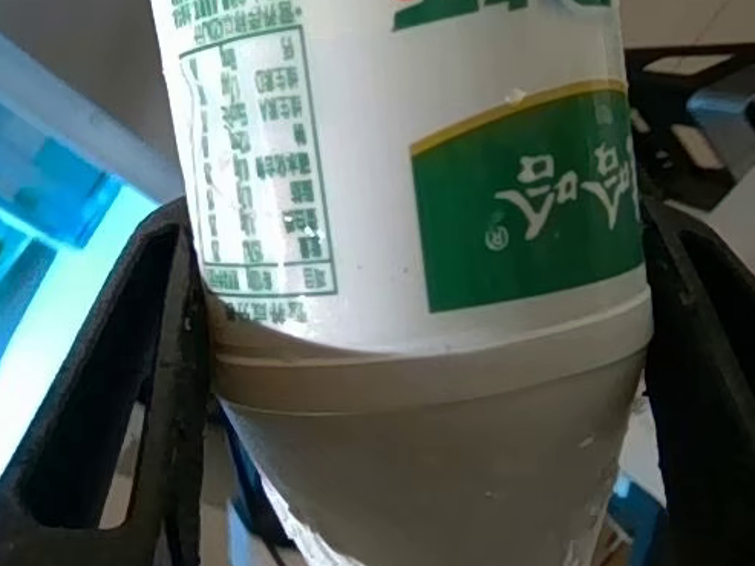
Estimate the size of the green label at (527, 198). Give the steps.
Physical size ≈ 2.0 cm
Edges: (512, 105), (543, 294)
Size in the image = √((543 - 512)² + (294 - 105)²) = 192 px
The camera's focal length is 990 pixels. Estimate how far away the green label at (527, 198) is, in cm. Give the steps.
Depth = focal length · physical size / size in the image = 990 · 2.0 / 192 = 10.3 cm
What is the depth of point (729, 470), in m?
0.095
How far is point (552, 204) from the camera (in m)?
0.103
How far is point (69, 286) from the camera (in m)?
1.137
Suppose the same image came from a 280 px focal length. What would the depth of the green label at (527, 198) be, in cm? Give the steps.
Depth = focal length · physical size / size in the image = 280 · 2.0 / 192 = 2.9 cm
